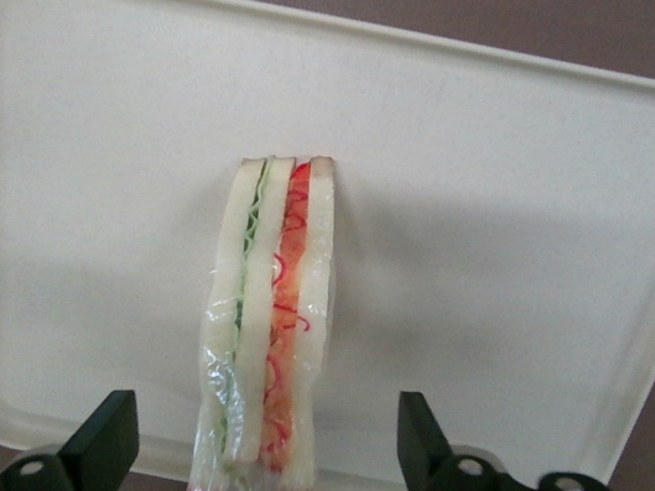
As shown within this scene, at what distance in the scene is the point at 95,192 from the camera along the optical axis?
24.5 cm

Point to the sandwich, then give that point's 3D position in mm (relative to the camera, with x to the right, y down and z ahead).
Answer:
(273, 314), at (-22, 28, 195)

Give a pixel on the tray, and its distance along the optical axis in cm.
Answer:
(503, 191), 24.4 cm

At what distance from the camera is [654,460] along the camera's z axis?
0.29 metres

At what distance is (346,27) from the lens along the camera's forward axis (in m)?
0.22

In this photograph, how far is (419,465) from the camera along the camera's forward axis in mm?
126

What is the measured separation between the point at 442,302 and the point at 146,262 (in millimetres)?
161

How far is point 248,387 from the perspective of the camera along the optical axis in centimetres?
17.9

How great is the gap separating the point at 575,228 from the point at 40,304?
11.49 inches

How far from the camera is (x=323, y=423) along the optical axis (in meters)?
0.28

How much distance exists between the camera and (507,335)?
266 millimetres

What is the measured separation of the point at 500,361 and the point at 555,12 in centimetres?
17.7

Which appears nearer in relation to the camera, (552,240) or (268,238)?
(268,238)

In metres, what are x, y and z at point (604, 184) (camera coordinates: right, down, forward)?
(0.137, -0.030, 0.242)

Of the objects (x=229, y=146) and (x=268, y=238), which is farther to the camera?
(x=229, y=146)

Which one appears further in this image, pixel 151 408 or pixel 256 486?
pixel 151 408

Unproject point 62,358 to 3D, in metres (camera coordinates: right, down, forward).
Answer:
(-0.155, 0.066, 0.273)

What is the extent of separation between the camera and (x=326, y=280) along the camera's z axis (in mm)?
205

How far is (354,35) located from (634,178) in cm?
15.4
